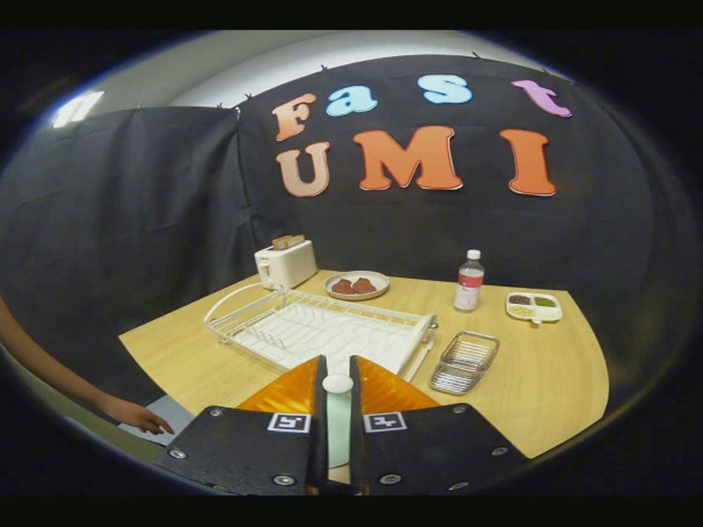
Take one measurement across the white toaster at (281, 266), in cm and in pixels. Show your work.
Physical size ≈ 20.1 cm
Edges: (258, 271), (315, 260)
Apparent size = √((315 - 258)² + (271 - 260)²) = 58 px
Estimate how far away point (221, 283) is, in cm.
122.1
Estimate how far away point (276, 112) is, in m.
0.92
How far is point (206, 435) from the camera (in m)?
0.06
